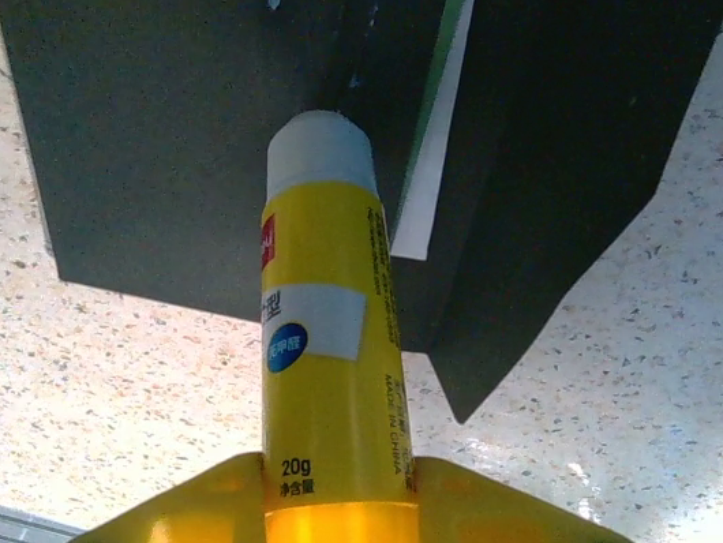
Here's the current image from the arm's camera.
If you measured straight from the yellow glue stick @ 323,339 to the black envelope @ 145,120 with a ruler, what would you get?
[A] 15 millimeters [B] 89 millimeters [C] 49 millimeters [D] 27 millimeters
B
Please report the distance between the lens and the letter @ 438,134.
[A] 90 millimeters [B] 134 millimeters
B
Find which of the black envelope @ 145,120 and the yellow glue stick @ 323,339 lies farther from the camera.
[A] the black envelope [B] the yellow glue stick
A
What's the spatial distance between the surface at 199,171 and the surface at 585,441?
[A] 165 millimeters [B] 269 millimeters
A
Quick one: the surface at 401,8 or the surface at 427,224, which is farther out from the camera?
[A] the surface at 401,8 [B] the surface at 427,224
B
For the log: distance between the letter @ 438,134 and the surface at 401,8?
[A] 63 millimeters [B] 30 millimeters
B
the surface at 585,441 vs the surface at 525,92, which is further away
[A] the surface at 525,92 [B] the surface at 585,441
B
If you stretched a string from the surface at 145,434 straight to the surface at 534,167, how long would it be?
[A] 20 millimeters [B] 43 millimeters [C] 90 millimeters [D] 192 millimeters
D
